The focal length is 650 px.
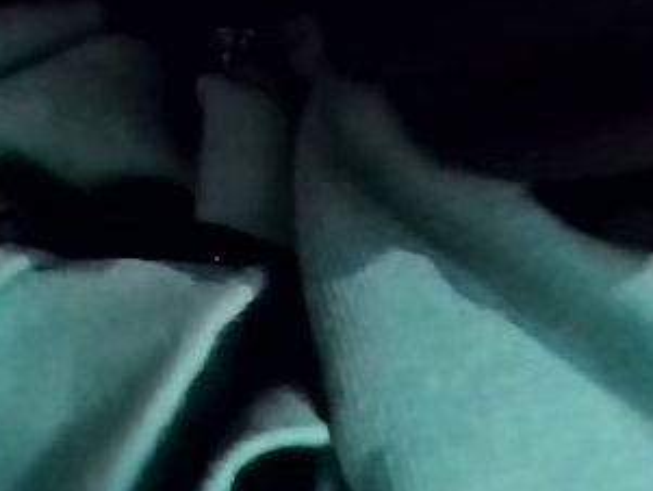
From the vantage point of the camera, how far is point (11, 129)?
0.08 metres

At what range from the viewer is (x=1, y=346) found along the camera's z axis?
5.9 cm

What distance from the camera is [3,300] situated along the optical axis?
6.1 centimetres

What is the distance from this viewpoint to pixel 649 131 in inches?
2.03

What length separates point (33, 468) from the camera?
5.4 cm

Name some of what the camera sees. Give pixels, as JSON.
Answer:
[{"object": "teal garment", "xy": [534, 483]}]
